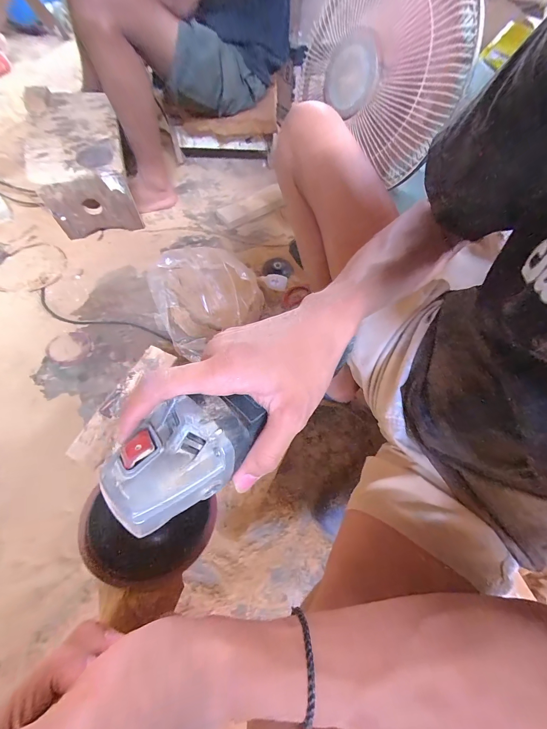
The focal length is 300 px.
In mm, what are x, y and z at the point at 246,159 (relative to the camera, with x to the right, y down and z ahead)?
(-97, -750, 1080)

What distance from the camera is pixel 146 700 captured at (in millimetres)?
126

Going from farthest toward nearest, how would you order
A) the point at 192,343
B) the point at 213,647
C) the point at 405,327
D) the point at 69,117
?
the point at 69,117 > the point at 192,343 > the point at 405,327 > the point at 213,647

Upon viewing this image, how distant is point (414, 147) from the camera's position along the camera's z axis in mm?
530

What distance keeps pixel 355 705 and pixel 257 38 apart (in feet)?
4.510

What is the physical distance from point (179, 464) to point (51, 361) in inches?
29.83

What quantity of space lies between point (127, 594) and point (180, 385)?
14.0 cm

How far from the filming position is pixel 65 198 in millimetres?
796

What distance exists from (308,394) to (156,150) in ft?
3.663

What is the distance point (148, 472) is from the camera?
0.181 meters

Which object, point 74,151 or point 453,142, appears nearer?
point 453,142

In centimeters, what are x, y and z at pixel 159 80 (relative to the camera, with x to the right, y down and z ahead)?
(-29.8, -74.1, 77.0)

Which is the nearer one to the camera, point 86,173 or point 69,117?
point 86,173

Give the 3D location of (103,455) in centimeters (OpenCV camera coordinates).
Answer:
(-28.7, 15.3, 49.9)

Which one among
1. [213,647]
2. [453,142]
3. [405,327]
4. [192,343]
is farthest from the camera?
[192,343]

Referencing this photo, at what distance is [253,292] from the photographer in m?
0.784

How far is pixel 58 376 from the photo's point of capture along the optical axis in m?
0.731

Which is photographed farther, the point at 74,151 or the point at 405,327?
the point at 74,151

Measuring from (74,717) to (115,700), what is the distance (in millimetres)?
15

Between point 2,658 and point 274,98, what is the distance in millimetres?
1475

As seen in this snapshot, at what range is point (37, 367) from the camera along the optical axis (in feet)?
2.417

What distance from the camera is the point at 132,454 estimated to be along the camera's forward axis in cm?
18.1

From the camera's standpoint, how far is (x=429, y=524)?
0.316m
